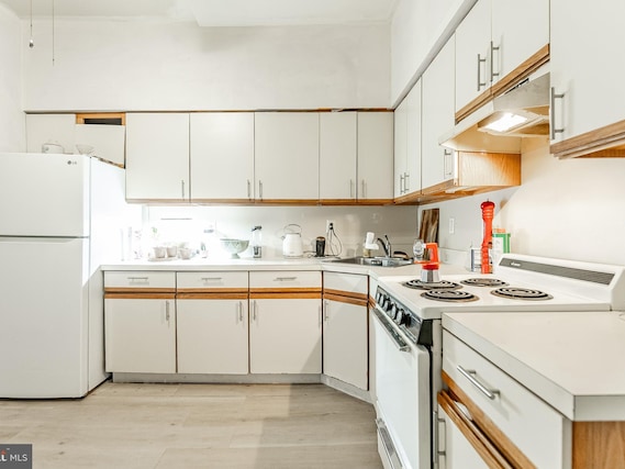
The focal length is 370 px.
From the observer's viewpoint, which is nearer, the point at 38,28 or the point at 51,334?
the point at 51,334

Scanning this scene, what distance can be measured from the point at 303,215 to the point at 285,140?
67 cm

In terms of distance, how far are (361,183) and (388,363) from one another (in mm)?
1715

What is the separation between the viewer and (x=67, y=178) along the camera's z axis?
242 cm

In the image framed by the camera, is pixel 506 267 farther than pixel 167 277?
No

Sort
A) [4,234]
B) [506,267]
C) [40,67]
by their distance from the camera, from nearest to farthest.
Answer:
[506,267], [4,234], [40,67]

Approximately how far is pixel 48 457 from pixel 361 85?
3.08 m

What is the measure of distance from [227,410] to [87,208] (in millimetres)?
1620

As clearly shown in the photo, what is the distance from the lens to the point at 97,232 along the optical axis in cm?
259

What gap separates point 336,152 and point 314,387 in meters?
1.79

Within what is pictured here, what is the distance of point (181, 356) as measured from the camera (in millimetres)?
2677

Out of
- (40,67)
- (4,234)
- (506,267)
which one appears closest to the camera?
(506,267)

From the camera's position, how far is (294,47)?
2.96 meters

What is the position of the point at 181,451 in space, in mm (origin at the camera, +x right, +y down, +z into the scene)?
(-674, 1121, 1906)

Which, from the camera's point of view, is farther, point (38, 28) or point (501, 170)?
point (38, 28)

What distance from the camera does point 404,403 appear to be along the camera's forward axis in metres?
1.31

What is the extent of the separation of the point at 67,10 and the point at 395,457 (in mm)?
3674

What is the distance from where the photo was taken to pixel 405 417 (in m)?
1.30

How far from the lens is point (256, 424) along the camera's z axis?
2160 mm

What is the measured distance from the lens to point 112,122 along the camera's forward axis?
3.06 meters

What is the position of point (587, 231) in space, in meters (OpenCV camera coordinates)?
(1.03, -0.01, 1.41)

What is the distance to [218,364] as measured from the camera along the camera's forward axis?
268 cm

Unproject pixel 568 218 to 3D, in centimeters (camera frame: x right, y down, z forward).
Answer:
(103, -7, 151)
